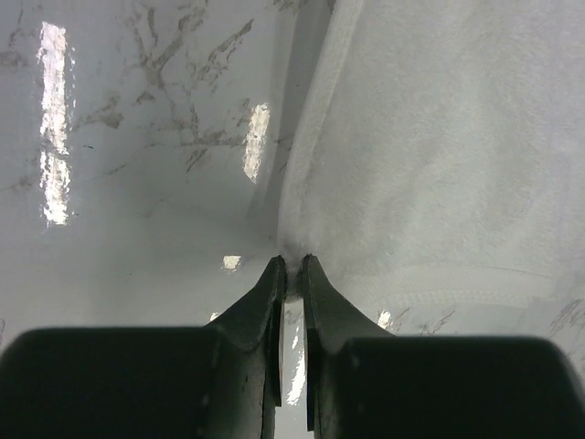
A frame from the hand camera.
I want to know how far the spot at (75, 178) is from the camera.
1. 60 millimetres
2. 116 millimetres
2. 116 millimetres
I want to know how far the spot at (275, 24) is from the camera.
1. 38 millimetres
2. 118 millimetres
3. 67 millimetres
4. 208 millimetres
2. 118 millimetres
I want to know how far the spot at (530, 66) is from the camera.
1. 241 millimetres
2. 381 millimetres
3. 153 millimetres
3. 153 millimetres
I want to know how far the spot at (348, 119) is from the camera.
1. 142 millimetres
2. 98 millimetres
1. 142 millimetres
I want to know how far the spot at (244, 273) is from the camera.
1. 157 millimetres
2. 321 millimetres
1. 157 millimetres
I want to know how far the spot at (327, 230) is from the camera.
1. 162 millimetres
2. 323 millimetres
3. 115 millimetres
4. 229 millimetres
1. 162 millimetres
